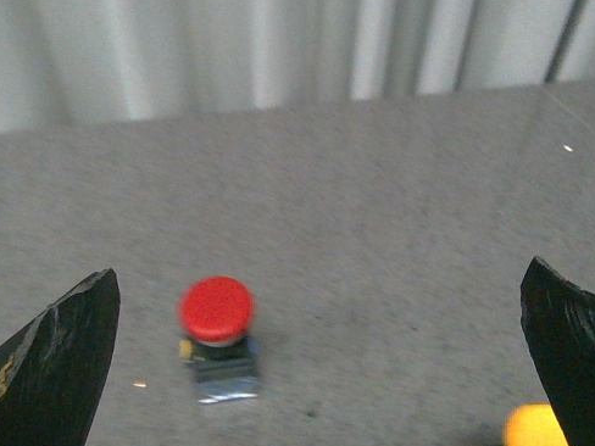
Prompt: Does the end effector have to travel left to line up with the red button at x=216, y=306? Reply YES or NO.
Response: YES

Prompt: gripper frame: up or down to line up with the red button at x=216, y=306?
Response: down

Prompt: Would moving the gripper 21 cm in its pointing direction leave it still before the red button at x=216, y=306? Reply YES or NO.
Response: NO

